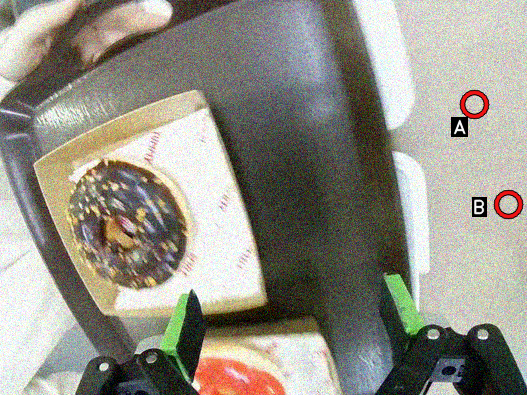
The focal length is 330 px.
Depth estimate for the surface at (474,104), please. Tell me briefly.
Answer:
From the lens, the surface at (474,104) is about 35.5 centimeters away.
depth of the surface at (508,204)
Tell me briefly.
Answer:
The camera sees the surface at (508,204) at a depth of 38.9 centimeters.
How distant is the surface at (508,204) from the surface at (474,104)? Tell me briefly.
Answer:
Going straight from the surface at (474,104) to the surface at (508,204) covers 16.0 centimeters.
